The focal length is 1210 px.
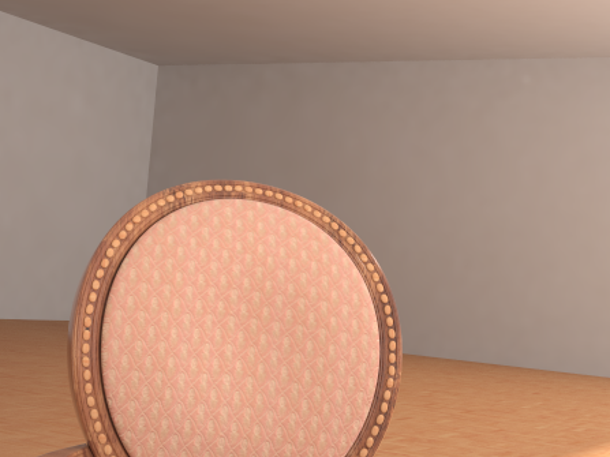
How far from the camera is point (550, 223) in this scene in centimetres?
1572

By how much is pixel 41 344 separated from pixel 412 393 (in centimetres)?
386

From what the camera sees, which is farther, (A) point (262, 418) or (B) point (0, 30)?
(B) point (0, 30)

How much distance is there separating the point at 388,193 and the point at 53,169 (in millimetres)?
4642

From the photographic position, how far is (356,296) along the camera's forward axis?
4.58 feet

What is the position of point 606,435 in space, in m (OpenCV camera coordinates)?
(1.97, 1.36, 8.07)

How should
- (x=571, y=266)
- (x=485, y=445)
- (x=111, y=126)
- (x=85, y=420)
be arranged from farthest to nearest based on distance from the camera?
1. (x=111, y=126)
2. (x=571, y=266)
3. (x=485, y=445)
4. (x=85, y=420)

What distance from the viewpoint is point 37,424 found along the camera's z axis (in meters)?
5.93

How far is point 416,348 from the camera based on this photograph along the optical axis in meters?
16.4

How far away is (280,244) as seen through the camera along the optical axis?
139cm

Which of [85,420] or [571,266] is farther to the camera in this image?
[571,266]

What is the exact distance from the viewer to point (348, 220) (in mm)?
17036

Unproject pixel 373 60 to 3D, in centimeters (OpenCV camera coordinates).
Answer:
(94, -233, 1699)

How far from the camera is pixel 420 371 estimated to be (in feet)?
42.5

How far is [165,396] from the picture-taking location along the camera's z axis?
51.4 inches

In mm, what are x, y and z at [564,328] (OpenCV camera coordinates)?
(3266, 1263, 15532)

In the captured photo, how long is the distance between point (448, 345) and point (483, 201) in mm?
1972

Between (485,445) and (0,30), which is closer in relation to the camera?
(485,445)

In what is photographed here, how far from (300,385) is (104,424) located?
22cm

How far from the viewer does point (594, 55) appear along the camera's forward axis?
15500 mm

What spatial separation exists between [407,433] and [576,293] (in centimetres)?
884

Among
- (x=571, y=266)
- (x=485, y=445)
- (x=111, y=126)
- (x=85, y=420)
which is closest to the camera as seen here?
(x=85, y=420)

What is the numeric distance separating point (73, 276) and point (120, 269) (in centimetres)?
1615
